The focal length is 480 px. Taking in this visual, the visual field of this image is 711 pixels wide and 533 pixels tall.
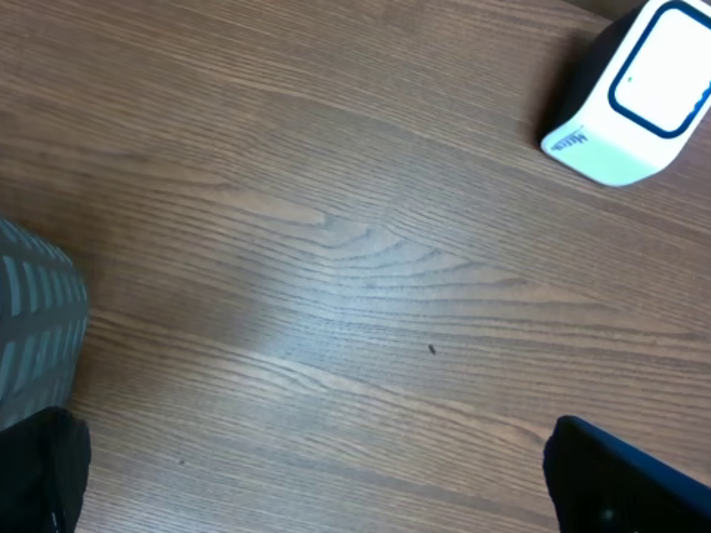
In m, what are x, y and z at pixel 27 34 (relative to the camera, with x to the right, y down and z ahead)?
(-0.252, -0.179, 0.345)

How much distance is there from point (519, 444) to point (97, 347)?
36.1cm

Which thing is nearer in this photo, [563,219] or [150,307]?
[150,307]

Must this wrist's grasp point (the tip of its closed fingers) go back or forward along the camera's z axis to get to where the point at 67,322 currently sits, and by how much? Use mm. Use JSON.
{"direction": "forward", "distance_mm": 176}

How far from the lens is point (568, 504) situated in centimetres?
9.2

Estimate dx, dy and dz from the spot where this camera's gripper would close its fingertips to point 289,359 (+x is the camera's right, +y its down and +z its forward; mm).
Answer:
(-44, 41, 290)

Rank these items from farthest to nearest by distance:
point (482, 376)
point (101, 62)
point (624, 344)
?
1. point (624, 344)
2. point (482, 376)
3. point (101, 62)

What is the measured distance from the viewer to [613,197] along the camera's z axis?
0.463 metres

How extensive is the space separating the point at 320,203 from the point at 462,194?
12.5 cm

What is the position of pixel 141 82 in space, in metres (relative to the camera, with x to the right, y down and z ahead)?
(-0.169, -0.146, 0.364)

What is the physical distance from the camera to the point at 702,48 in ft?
1.254

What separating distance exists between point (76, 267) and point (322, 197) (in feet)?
0.650

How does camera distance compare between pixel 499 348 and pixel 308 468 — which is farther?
pixel 499 348

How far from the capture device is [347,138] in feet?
1.323

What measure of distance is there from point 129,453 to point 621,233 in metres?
0.465

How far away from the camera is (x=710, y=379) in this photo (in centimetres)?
48.1

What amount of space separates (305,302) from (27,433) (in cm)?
31.4

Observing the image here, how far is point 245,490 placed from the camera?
1.224ft

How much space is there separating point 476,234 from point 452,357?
0.354 ft

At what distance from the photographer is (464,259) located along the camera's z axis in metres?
0.425

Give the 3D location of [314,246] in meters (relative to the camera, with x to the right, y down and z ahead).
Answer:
(-0.034, -0.016, 0.393)

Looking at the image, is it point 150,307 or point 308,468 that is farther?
point 308,468

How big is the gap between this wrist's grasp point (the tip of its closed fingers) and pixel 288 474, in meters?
0.320

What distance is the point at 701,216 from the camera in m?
0.485

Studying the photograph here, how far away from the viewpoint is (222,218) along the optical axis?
37.6cm

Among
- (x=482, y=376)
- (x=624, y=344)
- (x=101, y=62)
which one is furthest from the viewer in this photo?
(x=624, y=344)

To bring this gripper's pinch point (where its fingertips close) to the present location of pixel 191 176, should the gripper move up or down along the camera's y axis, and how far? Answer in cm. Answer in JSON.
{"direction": "up", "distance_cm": 10.5}
